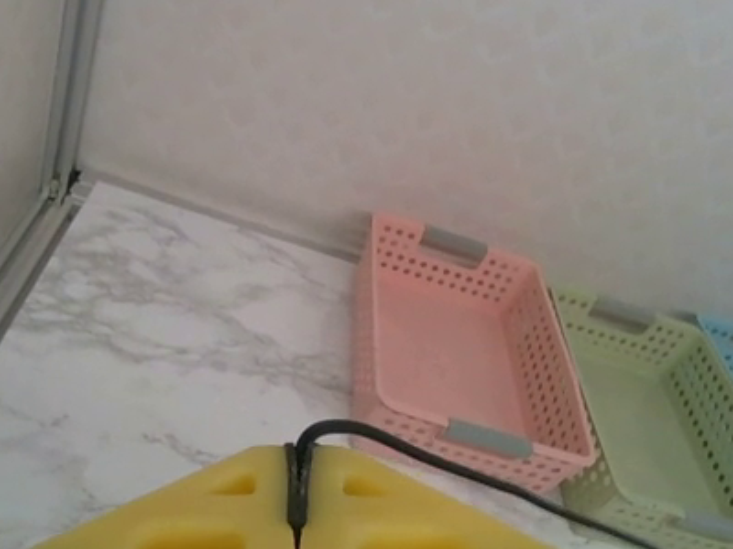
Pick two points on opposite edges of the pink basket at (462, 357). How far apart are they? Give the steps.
Real span ~ 23.0 cm
Edges: (356, 310), (579, 393)
Span in pixels = sqrt((579 - 356)**2 + (393 - 310)**2) = 238 px
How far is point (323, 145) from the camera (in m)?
0.817
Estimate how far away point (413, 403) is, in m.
0.717
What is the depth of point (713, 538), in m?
0.635
